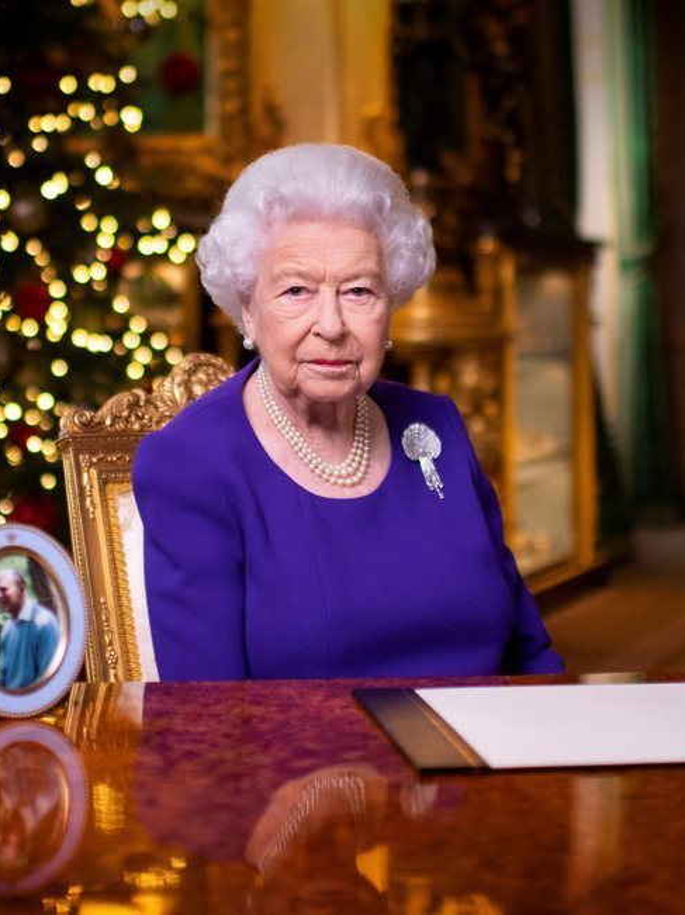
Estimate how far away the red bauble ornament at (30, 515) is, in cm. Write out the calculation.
Opposite edges: (13, 504), (58, 518)
True size ≈ 11.8 cm
Size in the image = sqrt((58 - 13)^2 + (518 - 504)^2) = 47 px
Focal length ≈ 1550 px
Depth = focal length * true size / size in the image = 1550 * 11.8 / 47 = 389.1 cm
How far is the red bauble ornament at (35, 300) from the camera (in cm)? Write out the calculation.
Opposite edges: (37, 278), (37, 322)
True size ≈ 11.2 cm
Size in the image = 322 - 278 = 44 px
Depth = focal length * true size / size in the image = 1550 * 11.2 / 44 = 394.5 cm
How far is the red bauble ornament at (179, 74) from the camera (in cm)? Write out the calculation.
Opposite edges: (178, 51), (178, 97)
True size ≈ 15.0 cm
Size in the image = 97 - 51 = 46 px
Depth = focal length * true size / size in the image = 1550 * 15.0 / 46 = 505.4 cm
